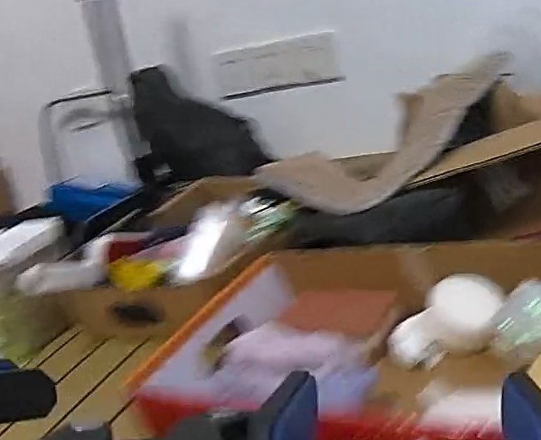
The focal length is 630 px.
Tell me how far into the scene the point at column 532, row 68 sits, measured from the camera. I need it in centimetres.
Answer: 92.4 centimetres.
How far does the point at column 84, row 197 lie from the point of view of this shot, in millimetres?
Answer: About 1293 millimetres from the camera.
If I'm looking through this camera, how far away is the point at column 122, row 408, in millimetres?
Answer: Its depth is about 534 millimetres.
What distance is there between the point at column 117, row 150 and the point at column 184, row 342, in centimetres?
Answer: Close to 96.6 centimetres.
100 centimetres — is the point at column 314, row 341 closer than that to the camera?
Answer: yes
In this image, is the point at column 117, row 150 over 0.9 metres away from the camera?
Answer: yes
